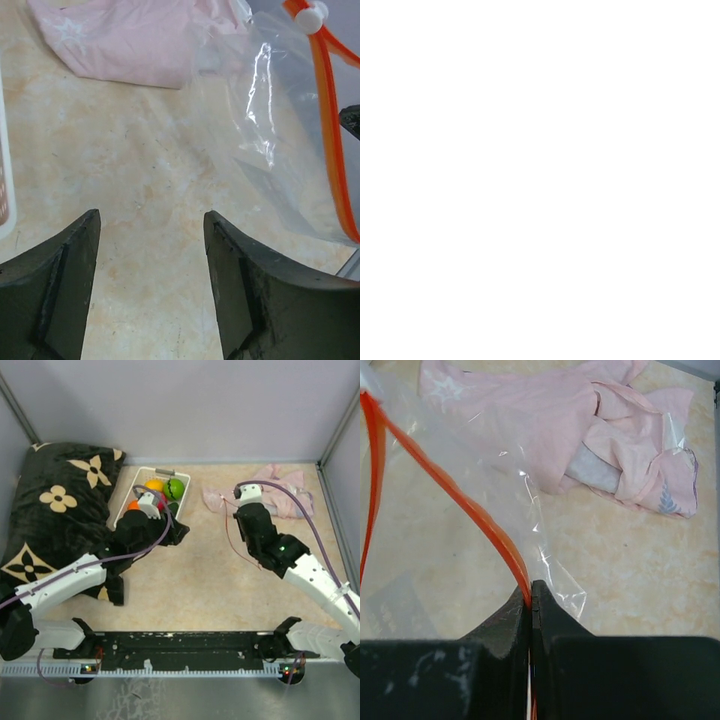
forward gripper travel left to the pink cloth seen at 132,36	12 inches
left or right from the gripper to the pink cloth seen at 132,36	Left
